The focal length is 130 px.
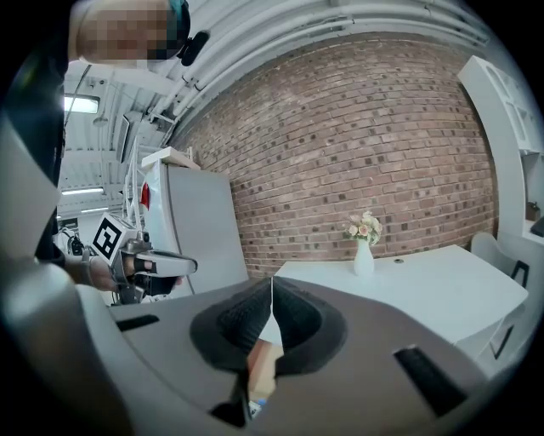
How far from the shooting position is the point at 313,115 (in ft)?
2.290

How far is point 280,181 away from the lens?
87.1 centimetres

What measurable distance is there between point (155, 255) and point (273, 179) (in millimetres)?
823

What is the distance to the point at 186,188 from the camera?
664mm

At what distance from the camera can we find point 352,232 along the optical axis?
1.645ft

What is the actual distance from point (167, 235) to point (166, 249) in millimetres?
101

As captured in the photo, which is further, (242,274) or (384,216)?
(242,274)

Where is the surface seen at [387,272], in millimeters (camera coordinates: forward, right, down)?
(482, 572, 277)

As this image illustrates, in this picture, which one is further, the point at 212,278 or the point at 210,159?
the point at 210,159

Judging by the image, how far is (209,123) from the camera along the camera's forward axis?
113.8 cm

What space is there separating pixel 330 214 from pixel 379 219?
0.298m

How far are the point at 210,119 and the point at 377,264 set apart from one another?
190.3cm

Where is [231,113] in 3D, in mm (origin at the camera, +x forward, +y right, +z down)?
(987, -377, -957)

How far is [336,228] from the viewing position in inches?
29.34

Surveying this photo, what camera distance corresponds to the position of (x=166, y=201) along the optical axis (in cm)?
54.3

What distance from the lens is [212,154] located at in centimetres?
114.9

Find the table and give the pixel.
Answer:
[417, 289]

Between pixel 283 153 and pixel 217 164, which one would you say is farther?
pixel 217 164

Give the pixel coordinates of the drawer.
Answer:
[265,361]
